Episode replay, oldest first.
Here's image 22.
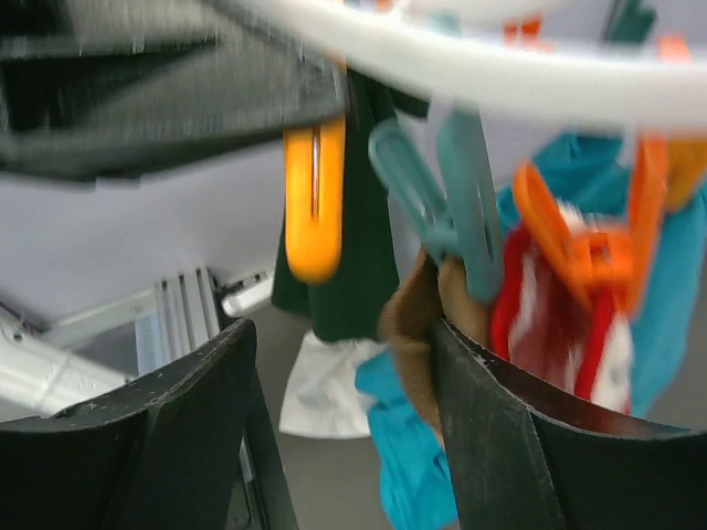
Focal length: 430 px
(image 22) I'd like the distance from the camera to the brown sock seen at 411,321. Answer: 137 mm.
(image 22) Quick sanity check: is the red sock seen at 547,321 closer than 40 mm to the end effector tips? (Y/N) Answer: N.
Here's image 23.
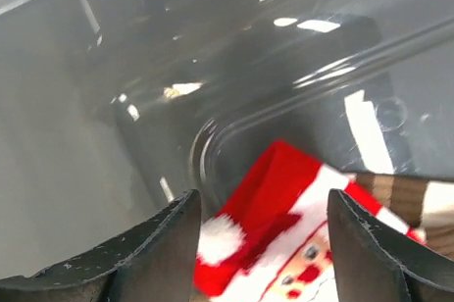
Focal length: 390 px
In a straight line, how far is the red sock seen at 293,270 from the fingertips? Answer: 35 mm.
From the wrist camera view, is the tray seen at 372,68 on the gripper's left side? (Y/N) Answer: N.
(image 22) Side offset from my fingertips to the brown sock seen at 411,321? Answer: 22 mm to the right.
